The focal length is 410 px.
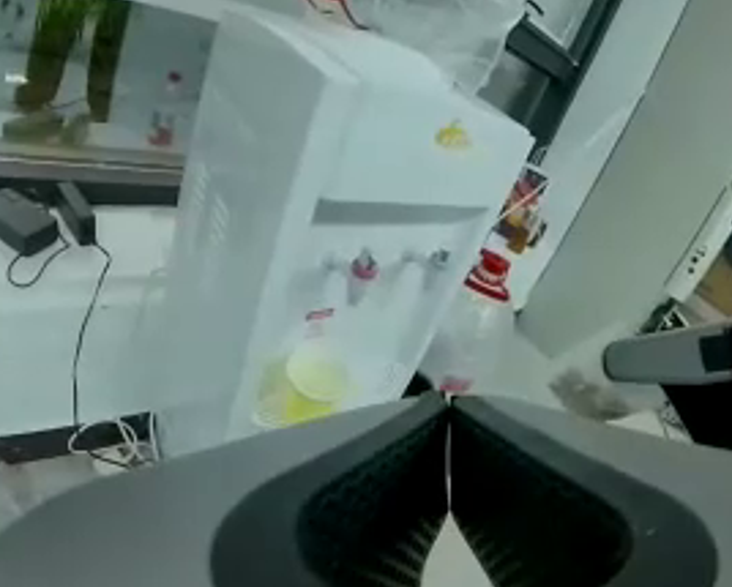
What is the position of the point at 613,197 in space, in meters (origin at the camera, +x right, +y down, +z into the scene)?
(0.918, -0.334, 1.329)

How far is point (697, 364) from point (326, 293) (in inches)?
14.05

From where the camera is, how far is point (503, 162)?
1.403ft

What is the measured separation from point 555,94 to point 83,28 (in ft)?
5.194

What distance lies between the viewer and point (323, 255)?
419mm

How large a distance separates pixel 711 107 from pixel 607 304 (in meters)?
0.834

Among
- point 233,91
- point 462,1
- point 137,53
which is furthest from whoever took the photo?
point 137,53

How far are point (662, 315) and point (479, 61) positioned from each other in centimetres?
177.2

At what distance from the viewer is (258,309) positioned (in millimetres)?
375

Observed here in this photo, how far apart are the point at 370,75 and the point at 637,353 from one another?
0.863ft

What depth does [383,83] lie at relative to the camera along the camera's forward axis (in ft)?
0.917

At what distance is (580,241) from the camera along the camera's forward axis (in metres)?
1.460

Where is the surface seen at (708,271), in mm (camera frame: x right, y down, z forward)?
(2175, -48, 2106)

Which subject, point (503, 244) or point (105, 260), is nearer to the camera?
point (105, 260)

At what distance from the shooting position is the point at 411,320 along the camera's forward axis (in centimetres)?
57.9

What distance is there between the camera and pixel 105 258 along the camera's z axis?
0.664 m

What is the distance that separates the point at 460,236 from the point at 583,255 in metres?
1.207

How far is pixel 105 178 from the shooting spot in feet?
2.568

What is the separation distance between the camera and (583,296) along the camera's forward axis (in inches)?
58.89

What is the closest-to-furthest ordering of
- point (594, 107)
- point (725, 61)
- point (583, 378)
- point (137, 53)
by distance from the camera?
point (583, 378) → point (137, 53) → point (725, 61) → point (594, 107)

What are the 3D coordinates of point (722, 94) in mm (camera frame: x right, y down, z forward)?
(1197, -635, 959)

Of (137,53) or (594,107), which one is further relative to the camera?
(594,107)

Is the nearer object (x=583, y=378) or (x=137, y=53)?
(x=583, y=378)
